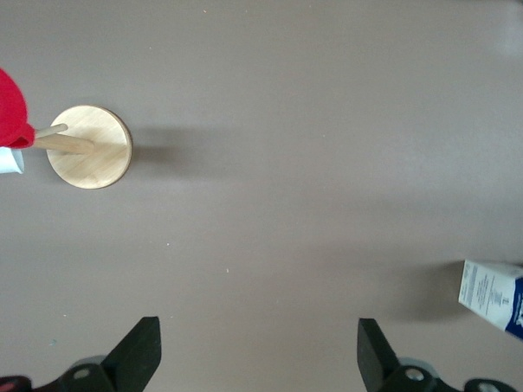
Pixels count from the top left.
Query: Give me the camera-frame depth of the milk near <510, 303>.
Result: 433 mm.
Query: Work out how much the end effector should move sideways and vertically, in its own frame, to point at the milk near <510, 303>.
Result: Right: 310 mm / down: 81 mm.
